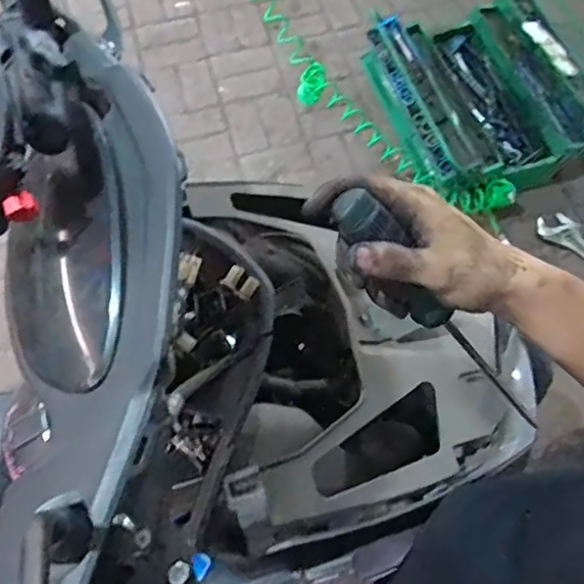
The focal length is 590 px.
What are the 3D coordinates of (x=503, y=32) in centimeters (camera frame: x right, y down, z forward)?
(59.4, -73.0, 163.4)

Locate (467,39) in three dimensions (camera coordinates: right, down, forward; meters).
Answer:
(0.509, -0.735, 1.694)

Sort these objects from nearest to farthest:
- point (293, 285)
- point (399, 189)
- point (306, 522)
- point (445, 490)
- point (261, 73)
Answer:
point (399, 189), point (306, 522), point (445, 490), point (293, 285), point (261, 73)

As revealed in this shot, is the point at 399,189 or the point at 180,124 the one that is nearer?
the point at 399,189

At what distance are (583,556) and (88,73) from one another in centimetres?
40.6

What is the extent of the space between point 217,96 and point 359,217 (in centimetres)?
159.8

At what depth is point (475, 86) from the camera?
1673mm

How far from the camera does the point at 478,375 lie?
24.55 inches

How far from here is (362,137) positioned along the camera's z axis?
1.615 metres

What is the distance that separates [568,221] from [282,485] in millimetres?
1244

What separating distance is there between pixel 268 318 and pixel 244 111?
139.8 cm

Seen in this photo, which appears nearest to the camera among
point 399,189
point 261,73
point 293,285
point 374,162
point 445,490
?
point 399,189

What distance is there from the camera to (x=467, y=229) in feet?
1.115

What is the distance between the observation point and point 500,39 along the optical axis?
164.5 centimetres

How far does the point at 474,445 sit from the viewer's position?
60.7 cm

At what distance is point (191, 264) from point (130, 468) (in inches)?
9.13

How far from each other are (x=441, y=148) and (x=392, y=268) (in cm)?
117.2

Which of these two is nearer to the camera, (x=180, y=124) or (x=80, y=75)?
(x=80, y=75)

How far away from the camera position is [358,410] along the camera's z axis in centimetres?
53.8

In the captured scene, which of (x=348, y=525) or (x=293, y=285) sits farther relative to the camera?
(x=293, y=285)

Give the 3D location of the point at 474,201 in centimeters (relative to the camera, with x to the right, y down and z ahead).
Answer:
(46.2, -23.0, 149.4)

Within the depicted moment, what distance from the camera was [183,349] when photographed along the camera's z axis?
1.535ft

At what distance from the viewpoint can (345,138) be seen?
168.3cm
